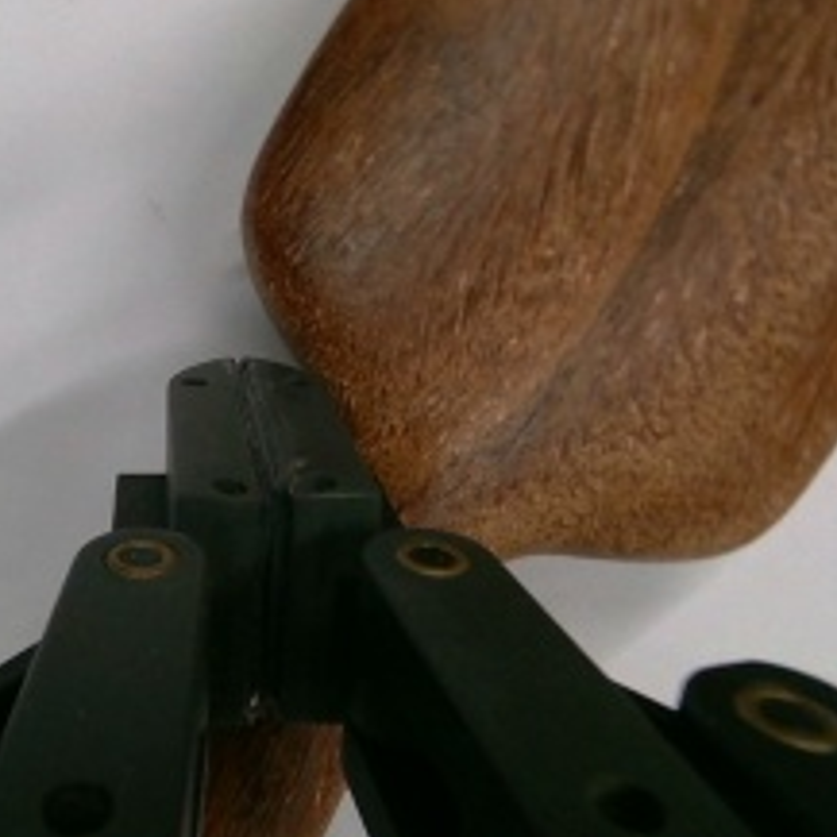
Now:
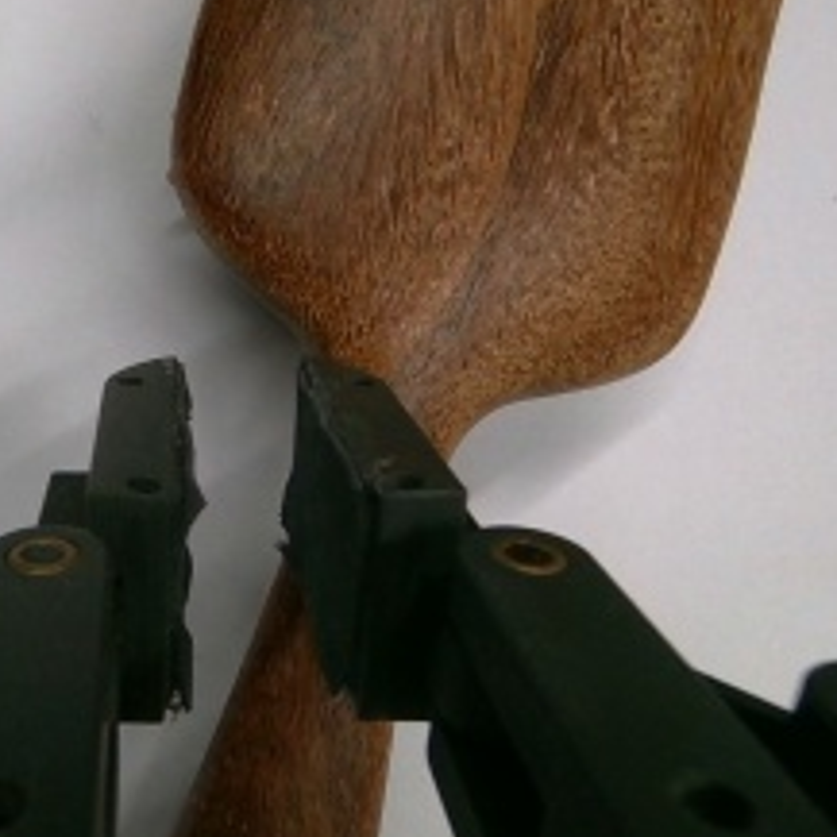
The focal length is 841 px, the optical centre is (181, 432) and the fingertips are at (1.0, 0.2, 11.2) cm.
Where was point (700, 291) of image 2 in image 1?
[795, 490]
